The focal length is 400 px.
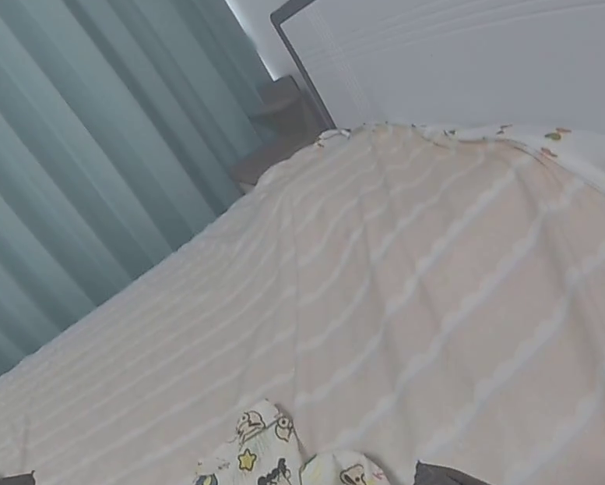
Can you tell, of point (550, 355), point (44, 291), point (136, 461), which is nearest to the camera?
point (550, 355)

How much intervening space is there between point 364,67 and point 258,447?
0.906m

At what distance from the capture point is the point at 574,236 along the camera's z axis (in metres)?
0.394

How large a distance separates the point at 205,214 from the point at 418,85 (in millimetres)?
992

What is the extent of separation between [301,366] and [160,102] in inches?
49.87

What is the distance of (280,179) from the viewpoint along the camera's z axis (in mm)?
1230

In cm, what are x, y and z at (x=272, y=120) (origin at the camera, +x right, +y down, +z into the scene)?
(-10.8, -47.5, 155.3)

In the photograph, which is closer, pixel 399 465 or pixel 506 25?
pixel 399 465

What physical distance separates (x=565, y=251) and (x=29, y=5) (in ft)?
5.387

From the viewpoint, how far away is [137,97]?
1382 millimetres

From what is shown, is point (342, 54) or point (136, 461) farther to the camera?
point (342, 54)

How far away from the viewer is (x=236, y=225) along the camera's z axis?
44.20 inches

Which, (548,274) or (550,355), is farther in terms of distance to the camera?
(548,274)

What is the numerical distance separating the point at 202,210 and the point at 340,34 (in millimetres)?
873

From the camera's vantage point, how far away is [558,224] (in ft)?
1.354

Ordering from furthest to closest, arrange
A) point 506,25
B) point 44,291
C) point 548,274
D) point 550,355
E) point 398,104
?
point 44,291 > point 398,104 > point 506,25 > point 548,274 > point 550,355

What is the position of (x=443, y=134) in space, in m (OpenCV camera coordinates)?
(0.241, -0.181, 0.676)

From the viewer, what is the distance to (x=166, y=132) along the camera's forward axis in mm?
1471

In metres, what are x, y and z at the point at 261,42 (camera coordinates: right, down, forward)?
(-0.131, -0.749, 1.439)

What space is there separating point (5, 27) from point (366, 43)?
3.989 feet

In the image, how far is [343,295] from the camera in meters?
0.574

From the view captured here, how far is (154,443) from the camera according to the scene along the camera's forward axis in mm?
536

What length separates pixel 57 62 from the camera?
120.0cm
